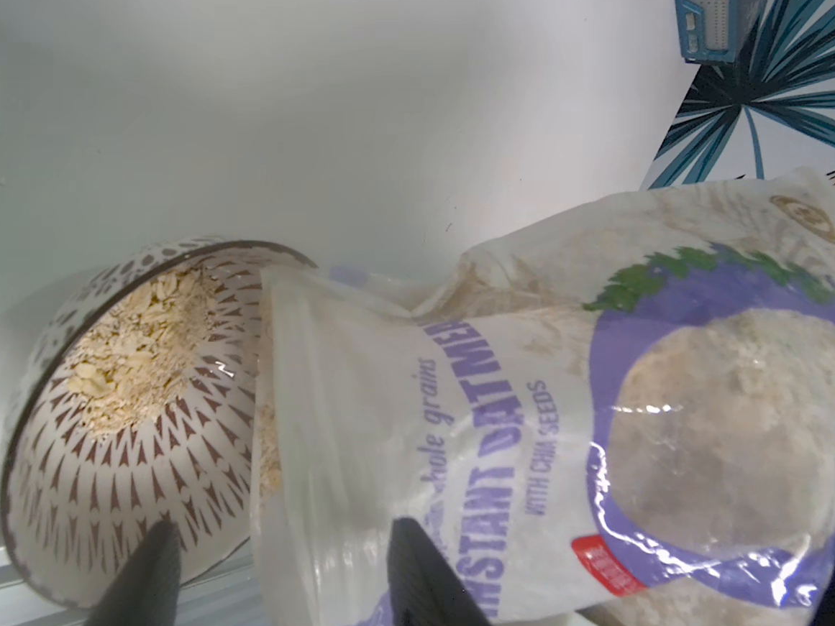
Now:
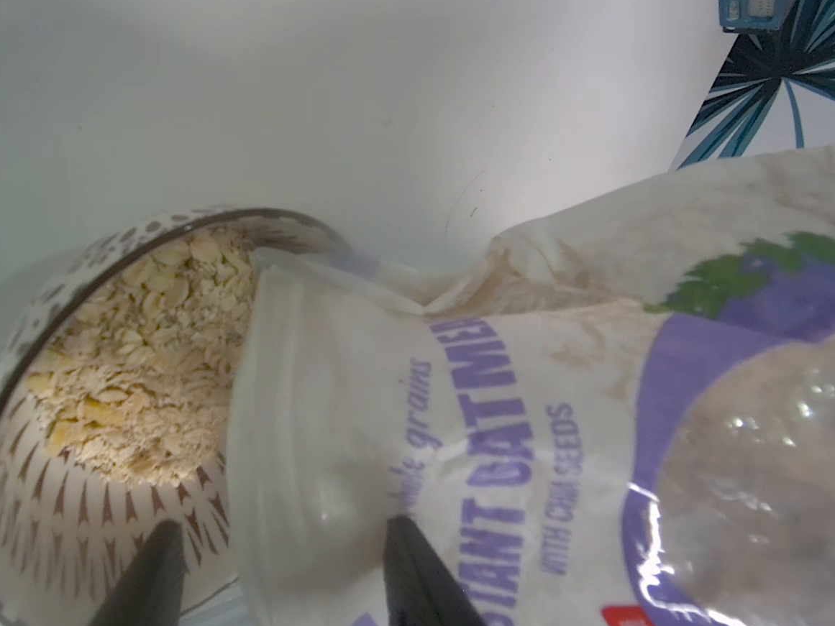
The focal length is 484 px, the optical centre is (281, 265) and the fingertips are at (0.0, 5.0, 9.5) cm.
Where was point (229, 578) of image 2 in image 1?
[221, 557]
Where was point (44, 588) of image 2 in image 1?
[63, 562]
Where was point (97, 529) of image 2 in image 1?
[106, 514]
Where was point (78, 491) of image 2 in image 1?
[89, 482]
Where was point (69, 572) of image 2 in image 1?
[83, 550]
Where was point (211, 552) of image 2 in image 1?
[206, 533]
